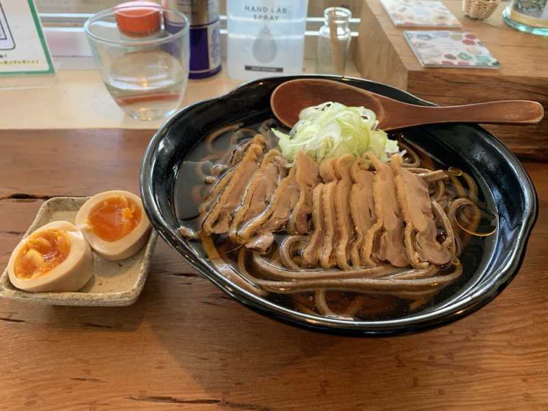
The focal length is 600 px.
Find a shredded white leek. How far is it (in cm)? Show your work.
Location: (335, 133)
Opposite edges: (274, 133), (396, 141)
Size in pixels = sqrt((396 - 274)^2 + (141 - 133)^2) = 122 px
Real size ≈ 7.4 cm
Depth = focal length * real size / size in pixels = 600 * 7.4 / 122 = 36.4 cm
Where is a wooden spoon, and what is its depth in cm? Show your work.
Location: (391, 107)
Opposite edges: (272, 97), (541, 118)
Size in pixels = sqrt((541 - 272)^2 + (118 - 97)^2) = 270 px
Real size ≈ 17.4 cm
Depth = focal length * real size / size in pixels = 600 * 17.4 / 270 = 38.7 cm
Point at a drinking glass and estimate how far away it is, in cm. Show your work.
Location: (141, 57)
Opposite edges: (120, 5), (166, 116)
Size in pixels = sqrt((166 - 120)^2 + (116 - 5)^2) = 120 px
Real size ≈ 9.2 cm
Depth = focal length * real size / size in pixels = 600 * 9.2 / 120 = 46.0 cm
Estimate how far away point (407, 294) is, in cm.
30.8
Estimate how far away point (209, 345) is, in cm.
31.4
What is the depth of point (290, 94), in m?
0.397
